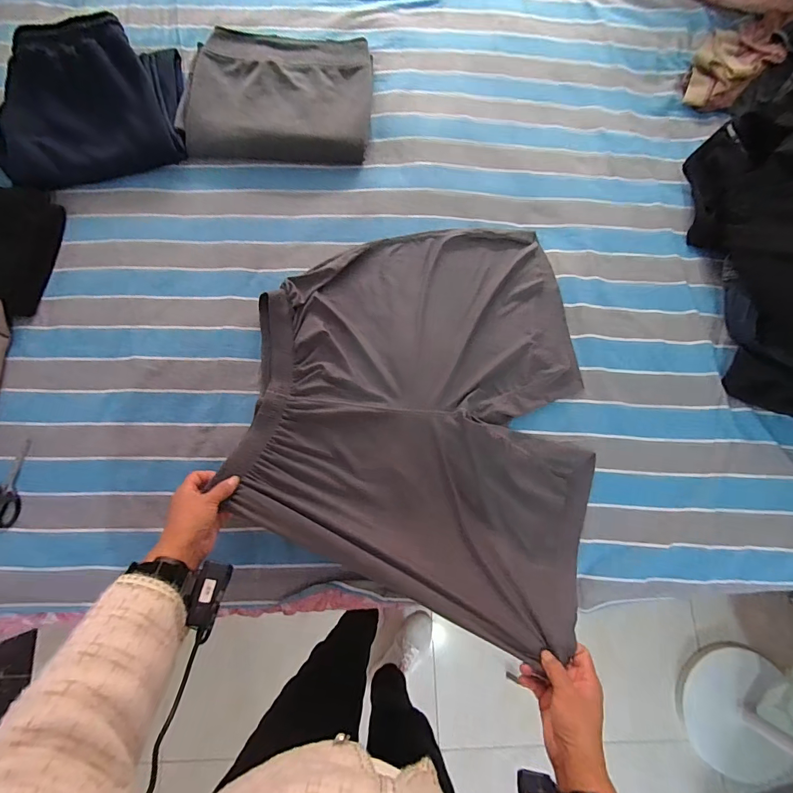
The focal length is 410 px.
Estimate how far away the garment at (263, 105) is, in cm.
76.0
